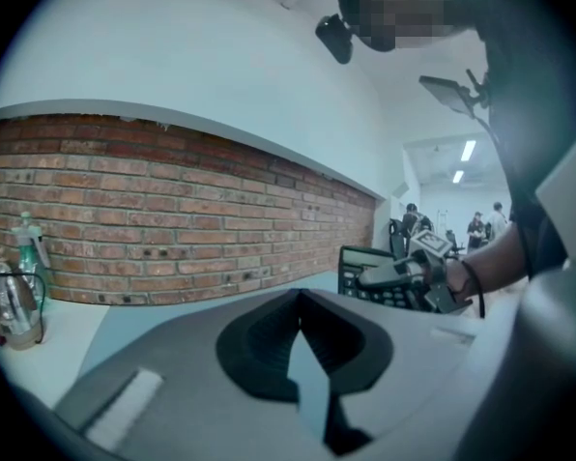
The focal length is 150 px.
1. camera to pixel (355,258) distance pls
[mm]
259 millimeters
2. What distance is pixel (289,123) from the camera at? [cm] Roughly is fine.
53 centimeters
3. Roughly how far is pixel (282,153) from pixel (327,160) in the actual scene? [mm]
256 millimeters
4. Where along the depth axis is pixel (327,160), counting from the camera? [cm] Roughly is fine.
71 centimeters
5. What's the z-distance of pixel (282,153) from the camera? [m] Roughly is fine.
0.60 meters
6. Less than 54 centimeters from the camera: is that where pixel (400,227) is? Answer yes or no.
no
